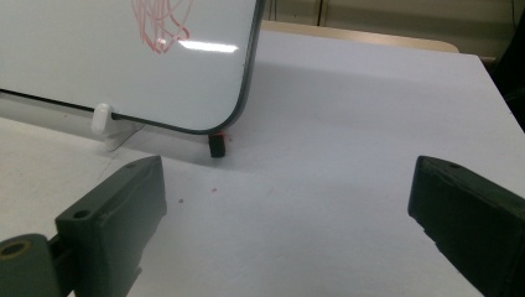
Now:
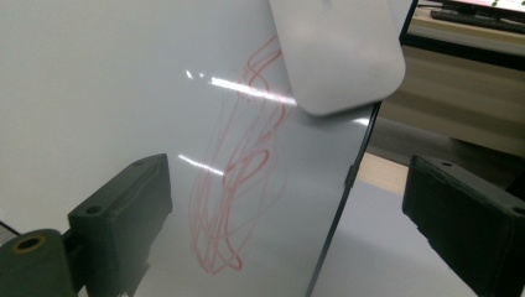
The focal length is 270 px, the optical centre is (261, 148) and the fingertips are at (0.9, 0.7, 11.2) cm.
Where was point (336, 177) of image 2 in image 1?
out of view
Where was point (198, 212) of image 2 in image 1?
[141, 1]
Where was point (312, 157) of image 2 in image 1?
out of view
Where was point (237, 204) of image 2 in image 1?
out of view
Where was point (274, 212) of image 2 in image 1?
out of view
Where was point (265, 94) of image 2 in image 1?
out of view
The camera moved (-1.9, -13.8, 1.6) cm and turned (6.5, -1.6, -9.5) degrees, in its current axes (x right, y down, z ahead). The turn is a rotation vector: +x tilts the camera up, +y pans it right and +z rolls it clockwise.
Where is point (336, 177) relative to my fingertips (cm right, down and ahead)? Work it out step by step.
Same point in image 1: out of view, so can't triangulate
Depth ≈ 16.5 cm
Right of the camera = (x - centre x) · depth / focal length = (336 - 261) · 16.5 / 270 = 4.6 cm
Down from the camera = (y - centre y) · depth / focal length = (177 - 148) · 16.5 / 270 = 1.8 cm
Offset = (right, down, depth) - fingertips = (4.6, 1.8, 16.5) - (0.9, 0.7, 11.2) = (3.7, 1.1, 5.3) cm
Would closing now pinch that exact spot? no
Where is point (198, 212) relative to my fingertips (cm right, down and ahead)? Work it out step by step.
Same point in image 1: (141, 1)
Lens distortion: small
With the camera's turn undone = (141, 1) rotated by (-6.5, 1.6, 9.5) degrees = (178, 24)
Disparity in y = 24 - 212 = -188 px
Pixels from centre = 24 - 148 = -124 px
Depth = (focal length · move down - pixels from centre · move ahead) / disparity = (270 · (-13.8) - (-124) · 1.6) / (-188) = (-3726 - (-198.4)) / (-188) = -3527.6 / (-188) = 18.8 cm
Right of the camera = (x - centre x) · depth / focal length = (198 - 261) · 18.8 / 270 = -4.4 cm
Down from the camera = (y - centre y) · depth / focal length = (212 - 148) · 18.8 / 270 = 4.5 cm
Offset = (right, down, depth) - fingertips = (-4.4, 4.5, 18.8) - (0.9, 0.7, 11.2) = (-5.3, 3.8, 7.6) cm
Would closing now pinch that exact spot? no
